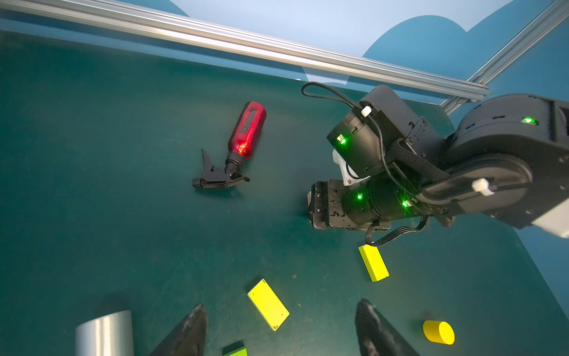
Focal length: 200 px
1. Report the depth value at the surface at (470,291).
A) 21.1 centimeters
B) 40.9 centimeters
B) 40.9 centimeters
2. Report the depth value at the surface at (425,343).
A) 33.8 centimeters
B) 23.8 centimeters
A) 33.8 centimeters
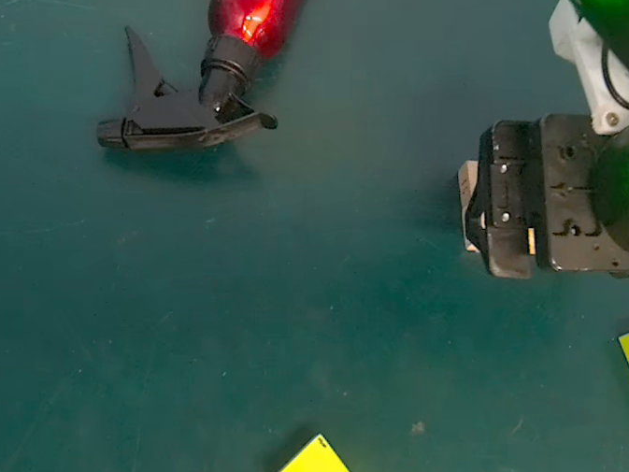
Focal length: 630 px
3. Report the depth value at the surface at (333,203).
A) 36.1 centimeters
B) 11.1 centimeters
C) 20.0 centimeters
A) 36.1 centimeters
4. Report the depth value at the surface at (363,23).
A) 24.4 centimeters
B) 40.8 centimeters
B) 40.8 centimeters
